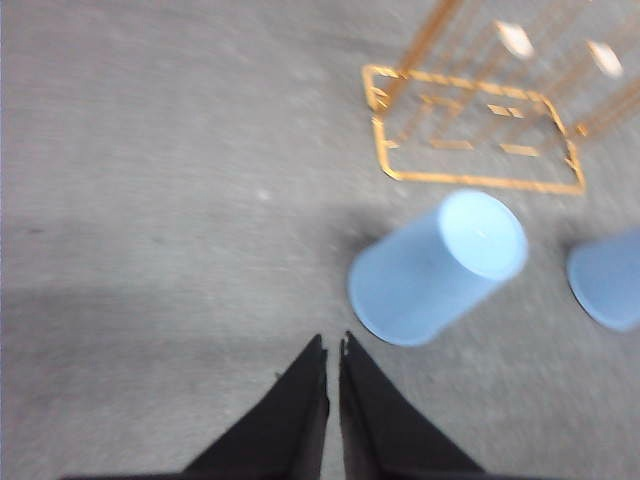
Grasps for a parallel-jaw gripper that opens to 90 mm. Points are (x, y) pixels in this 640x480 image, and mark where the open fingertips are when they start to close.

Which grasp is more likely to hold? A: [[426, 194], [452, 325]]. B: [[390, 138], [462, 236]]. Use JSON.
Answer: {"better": "A", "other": "finger_hits_object"}

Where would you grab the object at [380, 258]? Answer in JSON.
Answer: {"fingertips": [[407, 208], [490, 314]]}

